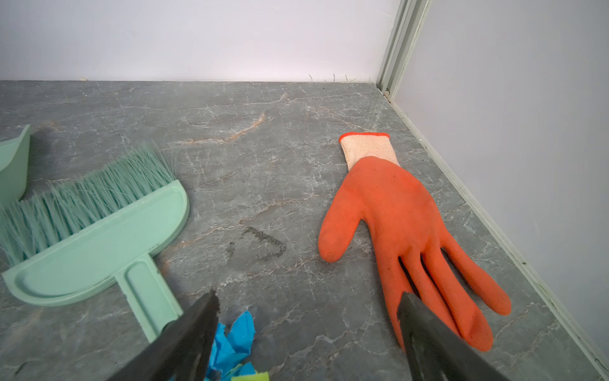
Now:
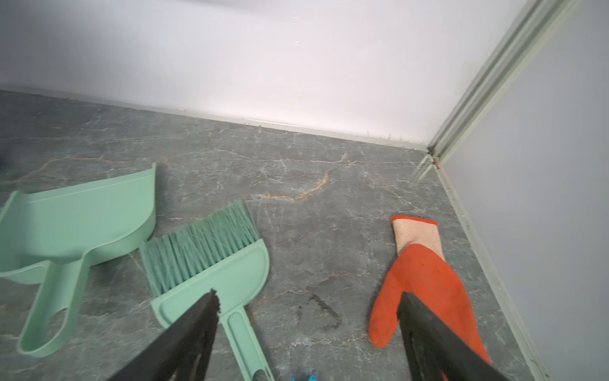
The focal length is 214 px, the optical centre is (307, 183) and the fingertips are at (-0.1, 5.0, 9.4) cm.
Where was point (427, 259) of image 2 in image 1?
[379, 166]
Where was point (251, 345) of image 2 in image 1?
[159, 296]
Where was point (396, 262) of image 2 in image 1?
[347, 176]
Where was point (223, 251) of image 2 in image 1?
[122, 200]
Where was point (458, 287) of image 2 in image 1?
[418, 188]
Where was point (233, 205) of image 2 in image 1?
[138, 150]
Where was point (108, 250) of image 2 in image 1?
out of view
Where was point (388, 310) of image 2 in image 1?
[339, 220]
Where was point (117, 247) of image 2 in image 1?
out of view
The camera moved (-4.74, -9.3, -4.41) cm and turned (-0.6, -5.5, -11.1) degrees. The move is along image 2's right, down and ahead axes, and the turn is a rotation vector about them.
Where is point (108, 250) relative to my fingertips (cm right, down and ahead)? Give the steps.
In image 1: out of view, so can't triangulate
Estimated depth ~ 22.0 cm
Right of the camera ~ -20.6 cm
Down from the camera ~ 6.4 cm
Offset = (right, down, depth) - fingertips = (-20.6, 6.4, 22.0) - (-0.1, 5.0, 9.4) = (-20.5, 1.4, 12.6) cm
Between the fingers? no
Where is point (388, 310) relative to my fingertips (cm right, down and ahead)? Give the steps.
In image 1: (339, 220)
Lens distortion: small, but non-square pixels can throw off triangulation
Estimated depth ~ 23.3 cm
Right of the camera ~ 8.7 cm
Down from the camera ~ 12.9 cm
Offset = (right, down, depth) - fingertips = (8.7, 12.9, 23.3) - (-0.1, 5.0, 9.4) = (8.8, 7.9, 13.9) cm
Between the fingers? no
